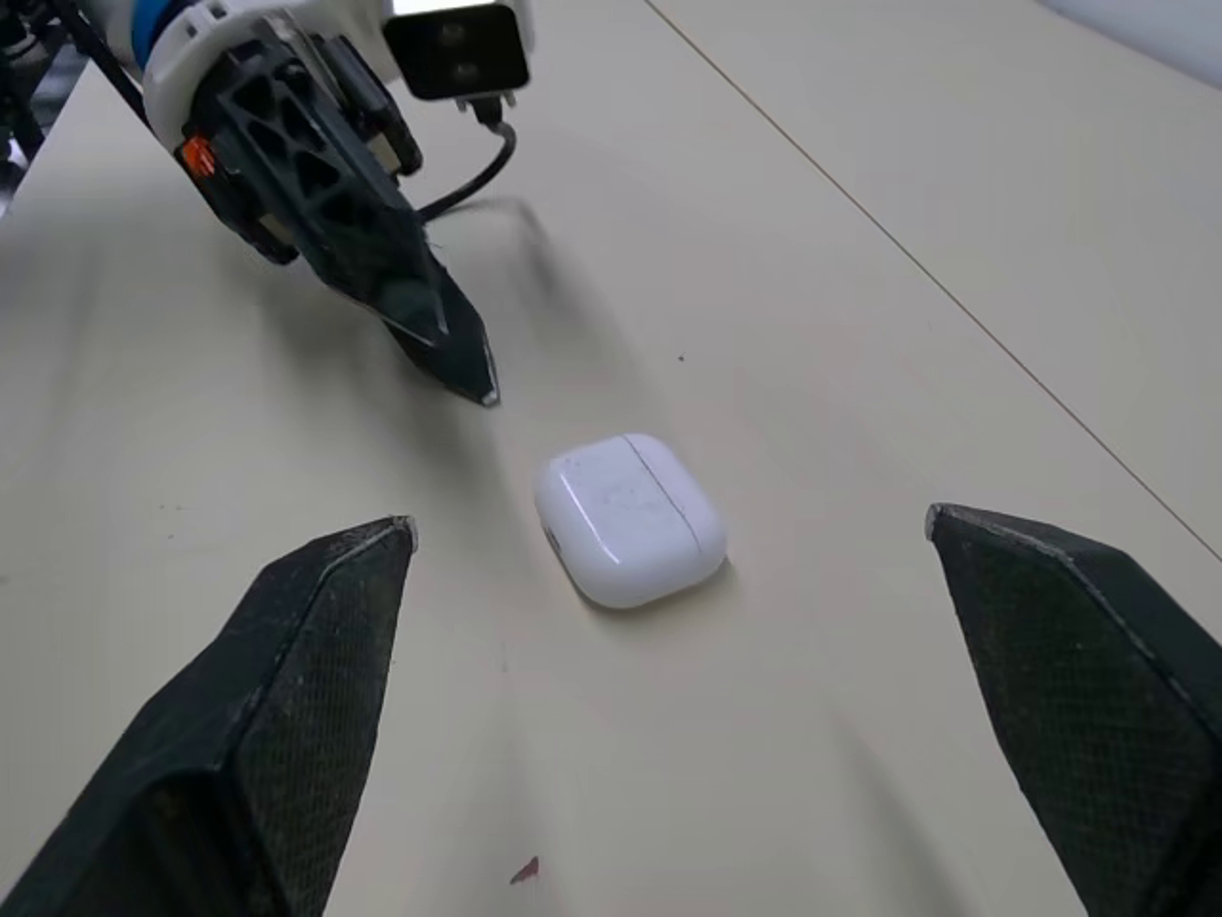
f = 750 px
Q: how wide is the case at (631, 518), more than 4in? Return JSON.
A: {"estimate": false}
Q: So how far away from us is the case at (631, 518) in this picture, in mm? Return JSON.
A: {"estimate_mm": 216}
